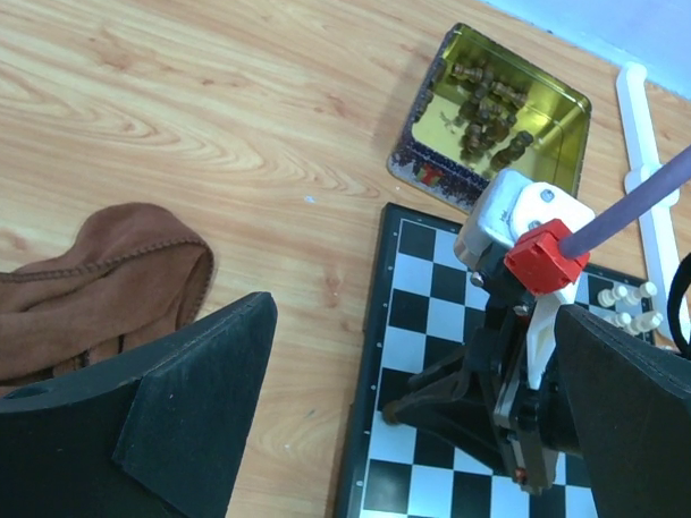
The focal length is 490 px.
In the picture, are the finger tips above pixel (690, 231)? No.
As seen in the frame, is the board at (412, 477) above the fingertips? No.
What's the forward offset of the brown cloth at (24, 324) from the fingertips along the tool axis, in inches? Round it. About 2 in along the axis.
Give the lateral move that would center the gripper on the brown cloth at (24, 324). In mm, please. Something like 219 mm to the left.
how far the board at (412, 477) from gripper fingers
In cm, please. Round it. The gap is 23 cm.
